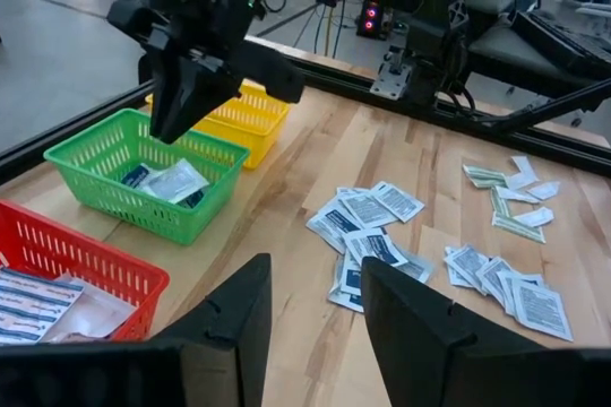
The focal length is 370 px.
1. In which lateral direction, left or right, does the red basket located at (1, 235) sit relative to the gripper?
left
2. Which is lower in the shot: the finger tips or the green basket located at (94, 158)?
the finger tips
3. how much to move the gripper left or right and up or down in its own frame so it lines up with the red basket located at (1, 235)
224 millimeters left, 57 millimeters down
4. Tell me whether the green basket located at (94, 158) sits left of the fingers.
yes
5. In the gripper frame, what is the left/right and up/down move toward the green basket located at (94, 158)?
204 millimeters left, 24 millimeters down
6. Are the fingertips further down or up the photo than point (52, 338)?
up
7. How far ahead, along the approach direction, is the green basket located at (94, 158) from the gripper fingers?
261 millimeters
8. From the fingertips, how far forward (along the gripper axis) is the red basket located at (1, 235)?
149 millimeters
